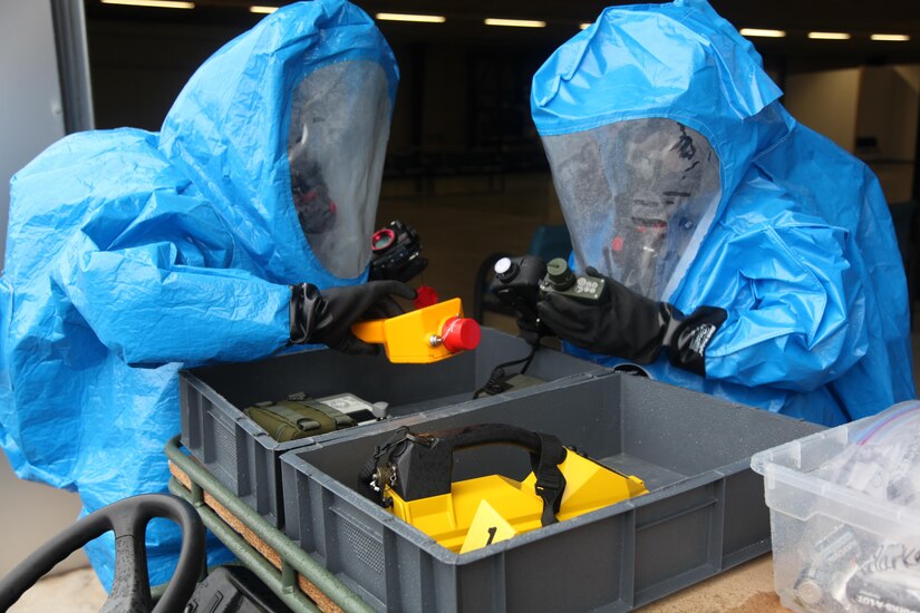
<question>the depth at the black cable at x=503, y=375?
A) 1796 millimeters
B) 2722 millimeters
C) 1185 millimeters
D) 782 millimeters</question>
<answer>A</answer>
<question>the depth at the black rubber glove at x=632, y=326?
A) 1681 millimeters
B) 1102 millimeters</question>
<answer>A</answer>
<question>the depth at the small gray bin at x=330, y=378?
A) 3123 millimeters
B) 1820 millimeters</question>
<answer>B</answer>
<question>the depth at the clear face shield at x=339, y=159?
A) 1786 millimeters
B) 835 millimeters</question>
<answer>A</answer>
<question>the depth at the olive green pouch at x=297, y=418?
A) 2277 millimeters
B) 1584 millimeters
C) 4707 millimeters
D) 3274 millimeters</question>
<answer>B</answer>
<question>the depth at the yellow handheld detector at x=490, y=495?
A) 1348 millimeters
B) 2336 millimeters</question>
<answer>A</answer>
